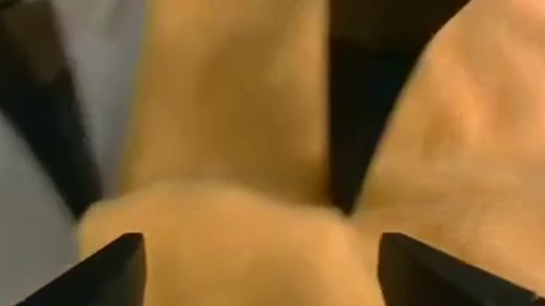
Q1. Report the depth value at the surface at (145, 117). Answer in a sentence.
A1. It's about 19cm away.

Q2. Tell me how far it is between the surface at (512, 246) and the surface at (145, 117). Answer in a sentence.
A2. My estimate is 13cm.

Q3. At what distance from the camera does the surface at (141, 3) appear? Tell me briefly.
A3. Roughly 22cm.

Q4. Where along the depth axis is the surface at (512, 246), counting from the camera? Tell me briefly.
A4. Around 16cm.

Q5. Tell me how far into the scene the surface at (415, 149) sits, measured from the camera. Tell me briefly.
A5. 18cm from the camera.

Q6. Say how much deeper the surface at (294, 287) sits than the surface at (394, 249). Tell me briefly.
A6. Roughly 3cm.

